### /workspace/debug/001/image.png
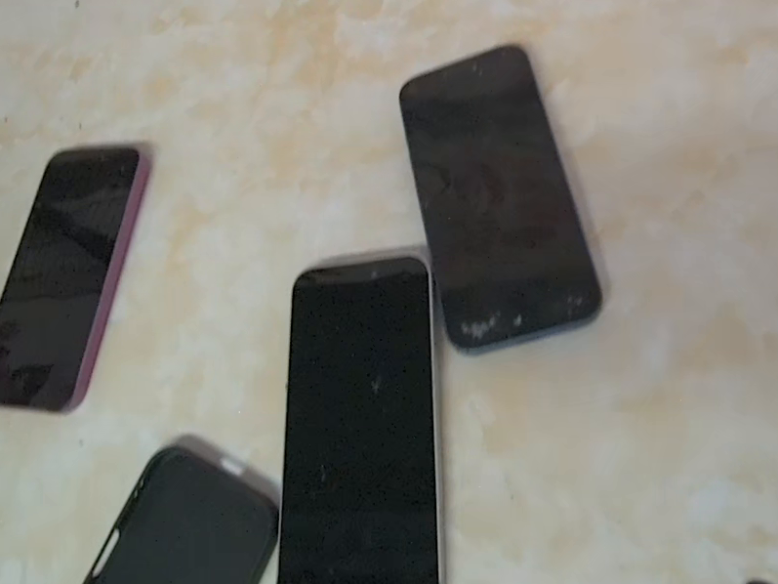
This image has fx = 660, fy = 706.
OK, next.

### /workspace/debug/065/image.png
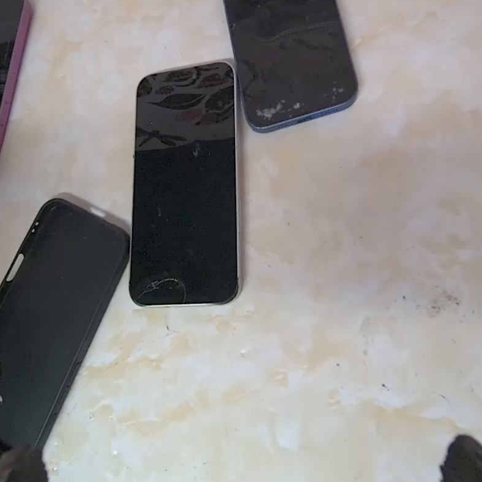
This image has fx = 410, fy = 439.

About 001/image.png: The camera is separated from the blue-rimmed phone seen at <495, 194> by 315mm.
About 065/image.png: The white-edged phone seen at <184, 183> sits 260mm from the camera.
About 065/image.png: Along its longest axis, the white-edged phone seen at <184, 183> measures 146mm.
